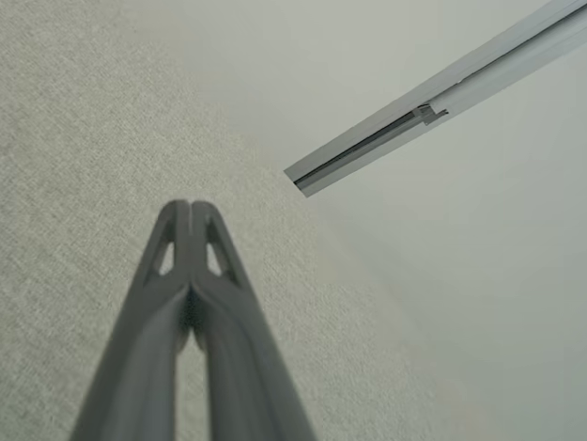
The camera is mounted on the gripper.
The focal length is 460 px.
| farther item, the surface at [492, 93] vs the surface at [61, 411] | The surface at [492, 93] |
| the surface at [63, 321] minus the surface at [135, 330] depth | 9.5 centimeters |
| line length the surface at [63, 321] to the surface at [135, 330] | 11.6 centimeters |
